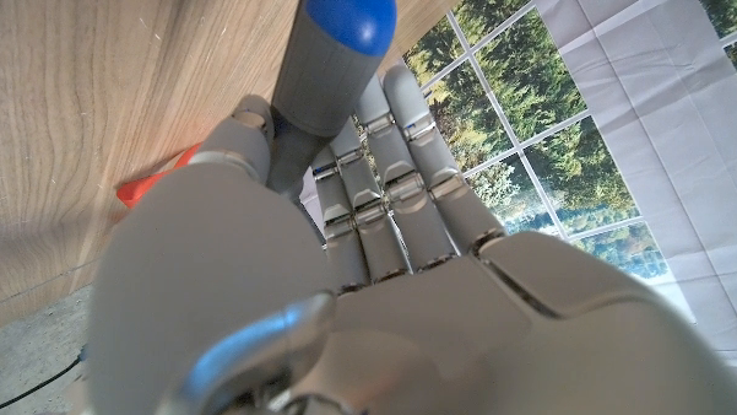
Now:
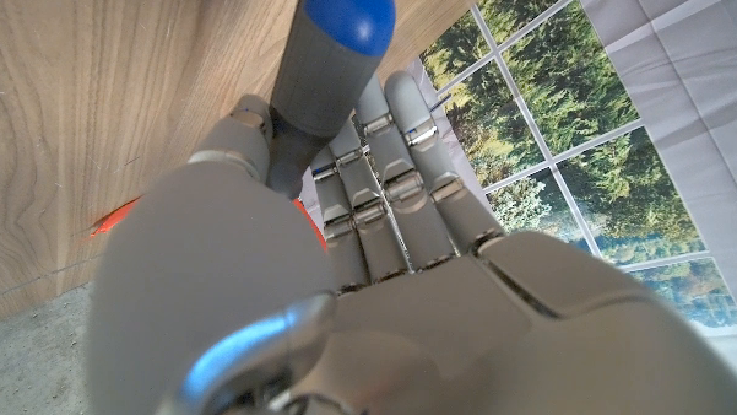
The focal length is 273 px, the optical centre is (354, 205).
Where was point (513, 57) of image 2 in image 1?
[484, 57]
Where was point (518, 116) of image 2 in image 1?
[490, 108]
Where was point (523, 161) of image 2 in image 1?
[495, 148]
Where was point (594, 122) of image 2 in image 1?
[552, 112]
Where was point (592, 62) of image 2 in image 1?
[549, 61]
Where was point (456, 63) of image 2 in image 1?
[436, 62]
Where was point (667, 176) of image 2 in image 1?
[610, 156]
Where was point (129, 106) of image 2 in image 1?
[167, 116]
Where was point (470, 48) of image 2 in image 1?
[447, 49]
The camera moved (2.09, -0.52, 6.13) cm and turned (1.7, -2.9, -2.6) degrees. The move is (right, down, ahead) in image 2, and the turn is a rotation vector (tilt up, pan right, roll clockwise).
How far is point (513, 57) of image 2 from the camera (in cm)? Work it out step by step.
Match in image 1: (484, 57)
Lens distortion: small, but non-square pixels can throw off triangulation
Estimated depth: about 46.0 cm
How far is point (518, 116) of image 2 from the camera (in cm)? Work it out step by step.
Match in image 1: (490, 108)
Lens distortion: small, but non-square pixels can throw off triangulation
Estimated depth: about 47.4 cm
